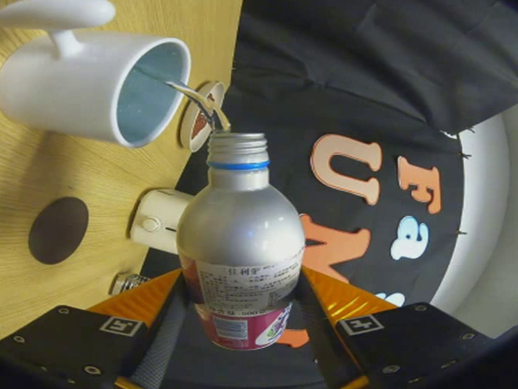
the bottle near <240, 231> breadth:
2.4 inches
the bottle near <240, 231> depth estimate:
4.1 inches
